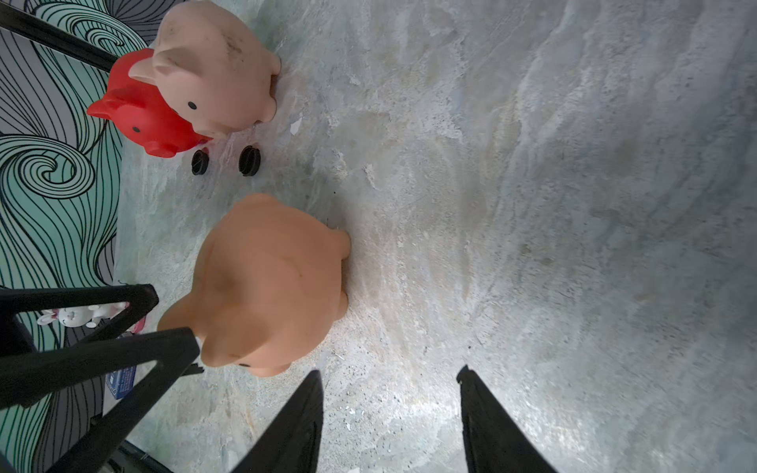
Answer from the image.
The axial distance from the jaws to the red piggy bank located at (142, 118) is 268 mm.
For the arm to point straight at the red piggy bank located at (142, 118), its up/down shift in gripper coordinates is 62 mm up.
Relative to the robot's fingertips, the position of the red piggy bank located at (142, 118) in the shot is higher.
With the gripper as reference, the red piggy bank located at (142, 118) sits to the left.
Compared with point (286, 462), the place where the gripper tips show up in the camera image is higher.
